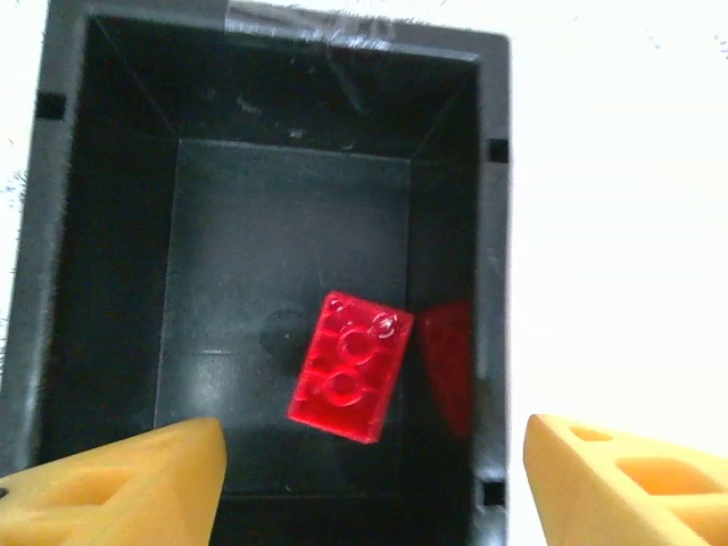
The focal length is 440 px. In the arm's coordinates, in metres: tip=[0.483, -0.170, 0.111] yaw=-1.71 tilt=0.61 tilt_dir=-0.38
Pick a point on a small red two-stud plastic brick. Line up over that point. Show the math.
Small red two-stud plastic brick: at (347, 380)
Spot straight below the gripper: (347, 397)
Offset right in the image ≈ 0.000 m
Offset up in the image ≈ 0.006 m
Image right, in the arm's axes = (cos(yaw), sin(yaw)) = (cos(-1.71), sin(-1.71)) = (-0.139, -0.990)
Image up, in the arm's axes = (-sin(yaw), cos(yaw)) = (0.990, -0.139)
Move = offset right · image right + offset up · image up = 0.000 · (-0.139, -0.990) + 0.006 · (0.990, -0.139) = (0.006, -0.001) m
New position = tip + move = (0.483, -0.170) + (0.006, -0.001) = (0.489, -0.171) m
Distance to move = √(0.006² + (-0.001)²) = 0.006 m
Lined up before moving (within 0.02 m)? 0.006 < 0.02, so yes
